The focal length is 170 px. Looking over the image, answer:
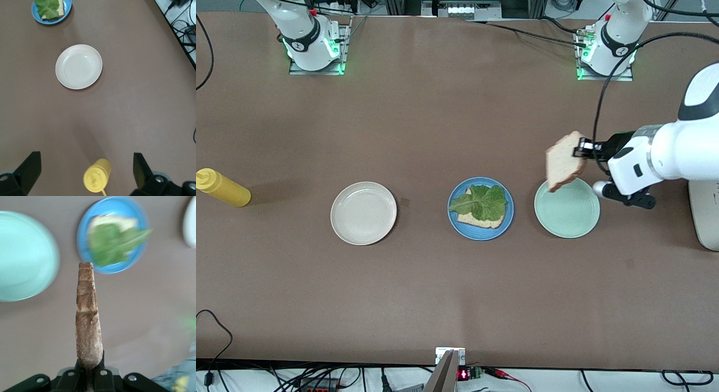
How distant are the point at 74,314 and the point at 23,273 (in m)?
0.200

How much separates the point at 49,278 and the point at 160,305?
46.6cm

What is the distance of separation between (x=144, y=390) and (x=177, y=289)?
2.234 feet

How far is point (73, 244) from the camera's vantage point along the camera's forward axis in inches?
17.91

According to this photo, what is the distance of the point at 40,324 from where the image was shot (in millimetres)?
517

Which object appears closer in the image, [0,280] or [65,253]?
[0,280]

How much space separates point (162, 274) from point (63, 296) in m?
0.367

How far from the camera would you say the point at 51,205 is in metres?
0.397

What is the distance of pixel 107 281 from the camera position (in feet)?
1.788

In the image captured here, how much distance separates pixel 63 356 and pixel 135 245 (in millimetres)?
441

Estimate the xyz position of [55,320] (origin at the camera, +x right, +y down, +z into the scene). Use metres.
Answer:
(-0.130, 0.080, 0.531)

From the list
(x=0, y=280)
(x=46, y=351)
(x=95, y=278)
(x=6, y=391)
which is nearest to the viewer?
(x=6, y=391)

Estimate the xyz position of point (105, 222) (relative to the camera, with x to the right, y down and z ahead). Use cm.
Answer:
(1.9, -18.4, 44.4)

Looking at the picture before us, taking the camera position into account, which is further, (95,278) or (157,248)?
(157,248)

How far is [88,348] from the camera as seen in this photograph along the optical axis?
5.02 inches

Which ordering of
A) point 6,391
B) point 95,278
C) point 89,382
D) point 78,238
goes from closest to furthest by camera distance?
point 6,391, point 89,382, point 78,238, point 95,278

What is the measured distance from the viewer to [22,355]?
53.8 centimetres

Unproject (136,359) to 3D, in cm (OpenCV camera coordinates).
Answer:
(17.9, 30.3, 79.4)

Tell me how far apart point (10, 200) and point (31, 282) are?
0.607 feet

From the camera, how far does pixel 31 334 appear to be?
51.8cm

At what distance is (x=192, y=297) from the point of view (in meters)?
0.766

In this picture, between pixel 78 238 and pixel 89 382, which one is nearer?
pixel 89 382

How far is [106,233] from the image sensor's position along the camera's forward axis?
1.491 feet
